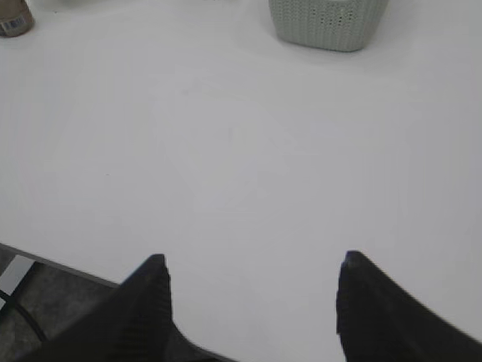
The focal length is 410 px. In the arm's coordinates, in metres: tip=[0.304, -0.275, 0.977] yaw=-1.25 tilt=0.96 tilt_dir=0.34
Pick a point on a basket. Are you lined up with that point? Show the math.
Basket: at (326, 17)
Where the gripper would land, going straight down: (256, 358)
Offset right in the picture ≈ 0.089 m
Offset up in the picture ≈ 0.363 m
Picture right, in the arm's axes = (cos(yaw), sin(yaw)) = (cos(-1.25), sin(-1.25)) = (0.315, -0.949)
Picture up, in the arm's axes = (-sin(yaw), cos(yaw)) = (0.949, 0.315)
Move = offset right × picture right + offset up × picture up = 0.089 × (0.315, -0.949) + 0.363 × (0.949, 0.315) = (0.373, 0.030) m
New position = tip + move = (0.304, -0.275) + (0.373, 0.030) = (0.677, -0.245) m
Length of the move = √(0.373² + 0.030²) = 0.374 m
Lined up (within 0.02 m)? 0.374 ≥ 0.02, so no
